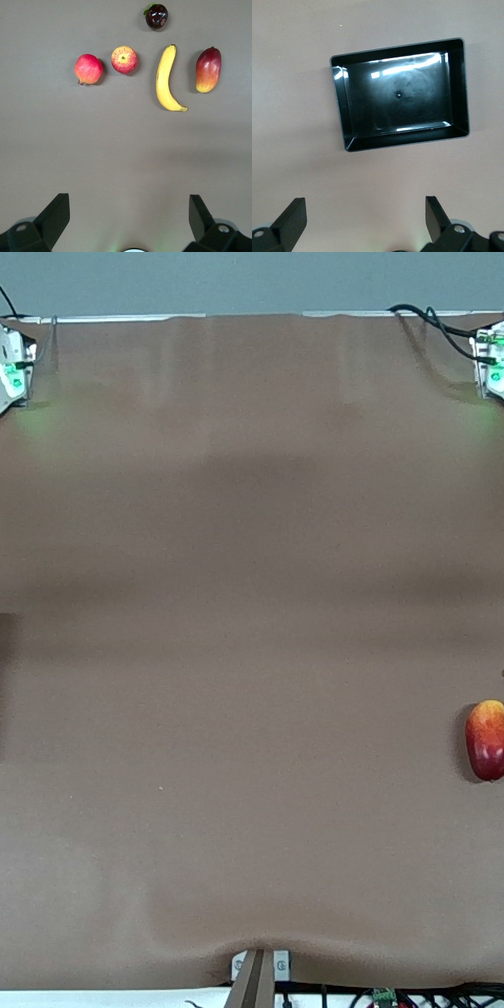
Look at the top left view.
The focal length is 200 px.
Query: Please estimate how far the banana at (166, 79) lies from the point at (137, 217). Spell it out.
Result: forty-six centimetres
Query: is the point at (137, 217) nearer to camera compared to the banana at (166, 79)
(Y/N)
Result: N
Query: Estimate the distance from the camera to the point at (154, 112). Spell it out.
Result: sixty-two centimetres
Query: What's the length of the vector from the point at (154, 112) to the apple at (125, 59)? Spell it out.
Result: eighteen centimetres
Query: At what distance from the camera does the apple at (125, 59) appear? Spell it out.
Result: fifty-four centimetres
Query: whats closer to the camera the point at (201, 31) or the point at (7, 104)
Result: the point at (201, 31)
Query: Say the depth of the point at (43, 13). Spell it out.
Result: sixty-one centimetres
